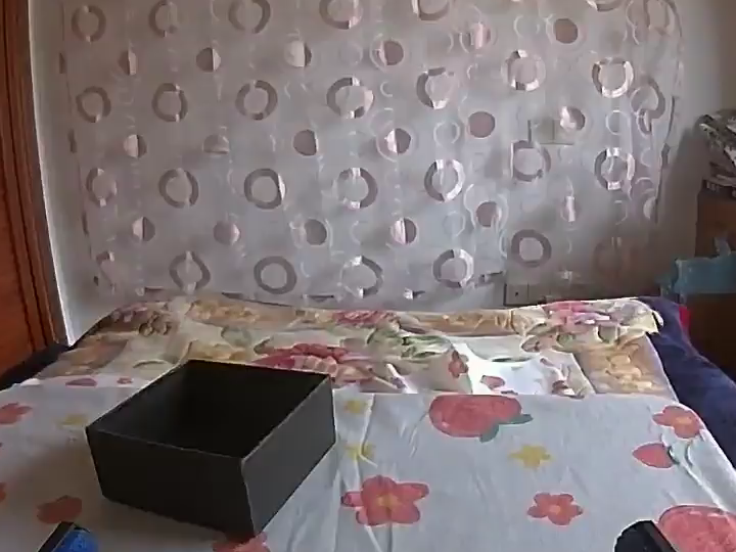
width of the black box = 159 millimetres
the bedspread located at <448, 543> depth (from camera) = 357 millimetres
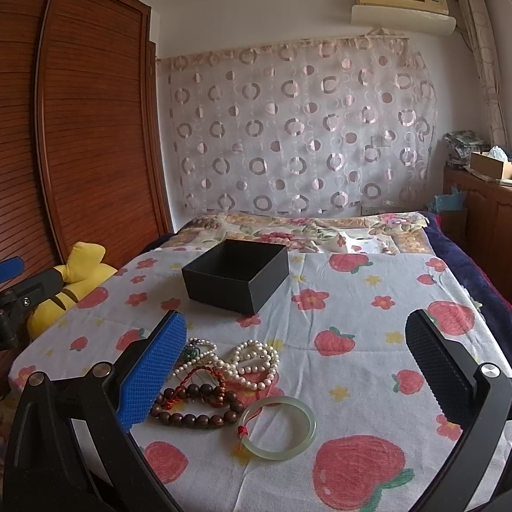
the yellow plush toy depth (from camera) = 627 millimetres
